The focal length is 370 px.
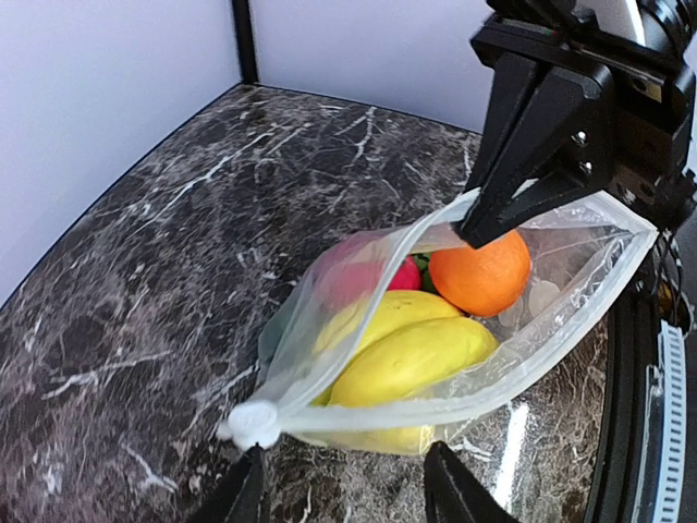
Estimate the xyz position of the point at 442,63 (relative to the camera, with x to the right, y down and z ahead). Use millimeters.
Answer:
(182, -350, 576)

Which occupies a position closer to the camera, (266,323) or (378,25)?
(266,323)

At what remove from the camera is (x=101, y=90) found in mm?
447

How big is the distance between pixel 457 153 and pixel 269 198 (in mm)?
290

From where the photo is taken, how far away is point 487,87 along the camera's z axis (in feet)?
1.866

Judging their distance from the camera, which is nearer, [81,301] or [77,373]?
[77,373]

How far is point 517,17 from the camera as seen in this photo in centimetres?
12.7

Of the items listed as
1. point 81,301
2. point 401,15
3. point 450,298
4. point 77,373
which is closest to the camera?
point 450,298

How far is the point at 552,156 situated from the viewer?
14.4cm

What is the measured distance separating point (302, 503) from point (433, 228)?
24.3cm

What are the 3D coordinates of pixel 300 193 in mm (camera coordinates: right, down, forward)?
(-50, -90, 477)

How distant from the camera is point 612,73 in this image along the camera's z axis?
99 millimetres

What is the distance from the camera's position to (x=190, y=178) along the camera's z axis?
50.4 centimetres

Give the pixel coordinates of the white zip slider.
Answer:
(253, 423)

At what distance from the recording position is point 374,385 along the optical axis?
18.1 cm

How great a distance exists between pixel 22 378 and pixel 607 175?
542mm

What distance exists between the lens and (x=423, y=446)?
0.182 m

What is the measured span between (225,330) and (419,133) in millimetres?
423

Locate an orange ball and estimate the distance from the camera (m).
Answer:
(479,272), 0.233 m
